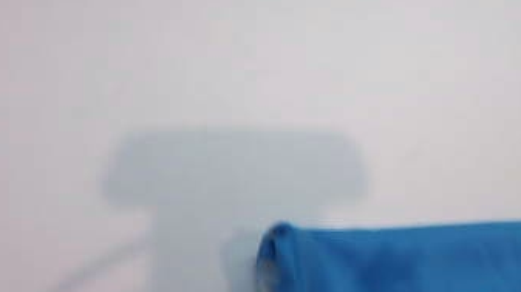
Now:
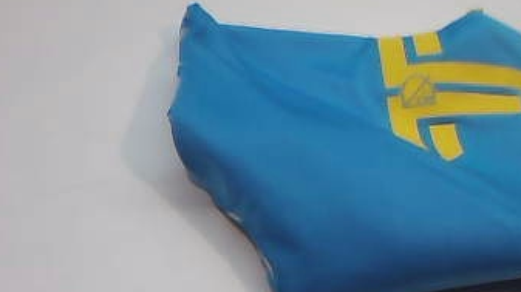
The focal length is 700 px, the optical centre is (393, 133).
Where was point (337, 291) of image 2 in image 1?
out of view
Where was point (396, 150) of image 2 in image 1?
out of view
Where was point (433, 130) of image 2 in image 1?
out of view
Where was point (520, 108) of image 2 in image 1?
out of view
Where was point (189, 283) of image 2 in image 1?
out of view
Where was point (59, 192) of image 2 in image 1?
out of view
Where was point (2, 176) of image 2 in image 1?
out of view
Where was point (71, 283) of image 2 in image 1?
out of view
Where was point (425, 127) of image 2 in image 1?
out of view
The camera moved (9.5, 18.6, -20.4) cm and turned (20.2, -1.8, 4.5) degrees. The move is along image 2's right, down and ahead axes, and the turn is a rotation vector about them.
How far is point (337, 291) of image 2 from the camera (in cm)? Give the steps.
Same point in image 1: out of view, so can't triangulate
Depth by eye ~ 32.1 cm
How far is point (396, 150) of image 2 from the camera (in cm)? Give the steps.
Same point in image 1: out of view, so can't triangulate
Depth by eye ~ 36.2 cm
